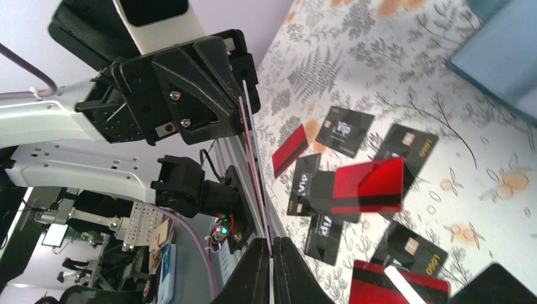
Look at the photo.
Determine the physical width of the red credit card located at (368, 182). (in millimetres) 52
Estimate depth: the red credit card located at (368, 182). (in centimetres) 27.8
